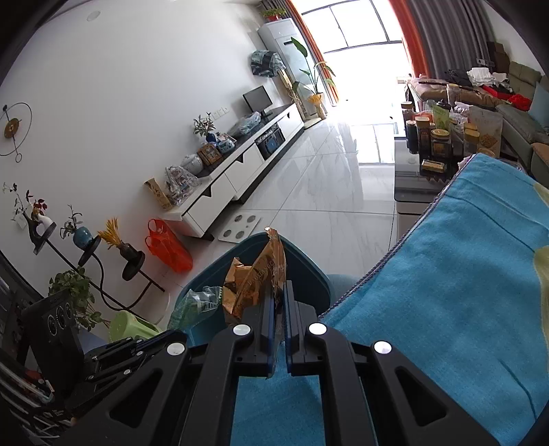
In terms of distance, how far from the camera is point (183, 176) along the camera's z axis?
144.3cm

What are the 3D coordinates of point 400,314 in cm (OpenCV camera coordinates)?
(8.0, 4.9, 11.3)

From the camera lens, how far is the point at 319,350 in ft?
0.230

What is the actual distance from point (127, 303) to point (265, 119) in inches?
86.69

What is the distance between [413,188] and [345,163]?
1.108 metres

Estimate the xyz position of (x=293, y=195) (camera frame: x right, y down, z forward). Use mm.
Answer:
(125, -321, 1553)

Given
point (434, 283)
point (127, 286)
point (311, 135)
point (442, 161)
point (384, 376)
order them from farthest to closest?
1. point (311, 135)
2. point (127, 286)
3. point (442, 161)
4. point (434, 283)
5. point (384, 376)

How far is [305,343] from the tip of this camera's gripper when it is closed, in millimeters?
56

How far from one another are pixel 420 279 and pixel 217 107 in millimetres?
2216

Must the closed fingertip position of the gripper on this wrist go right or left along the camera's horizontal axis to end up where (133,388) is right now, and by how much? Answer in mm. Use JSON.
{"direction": "left", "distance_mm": 48}

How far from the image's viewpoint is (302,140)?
2268 mm

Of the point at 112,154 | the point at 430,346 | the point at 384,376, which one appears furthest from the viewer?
the point at 112,154

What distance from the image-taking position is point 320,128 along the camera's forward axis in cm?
234.8

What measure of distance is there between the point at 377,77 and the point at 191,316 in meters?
3.942

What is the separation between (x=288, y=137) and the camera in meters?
2.159

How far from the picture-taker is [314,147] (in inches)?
79.34

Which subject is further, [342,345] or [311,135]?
[311,135]

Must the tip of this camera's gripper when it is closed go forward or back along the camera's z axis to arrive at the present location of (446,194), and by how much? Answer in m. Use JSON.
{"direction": "forward", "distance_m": 0.029}

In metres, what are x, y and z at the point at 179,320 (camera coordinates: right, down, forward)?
(-0.101, 0.086, 0.192)

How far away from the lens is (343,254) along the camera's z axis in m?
1.022

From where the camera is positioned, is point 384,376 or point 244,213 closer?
point 384,376

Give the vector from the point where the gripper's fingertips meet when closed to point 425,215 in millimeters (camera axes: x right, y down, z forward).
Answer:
(137, -57, 30)

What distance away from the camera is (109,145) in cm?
106.2

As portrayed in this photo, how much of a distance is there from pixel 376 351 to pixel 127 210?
5.427ft

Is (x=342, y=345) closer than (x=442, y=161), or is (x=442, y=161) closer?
(x=342, y=345)

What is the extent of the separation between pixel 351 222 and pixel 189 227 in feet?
3.528

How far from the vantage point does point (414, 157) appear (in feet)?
2.311
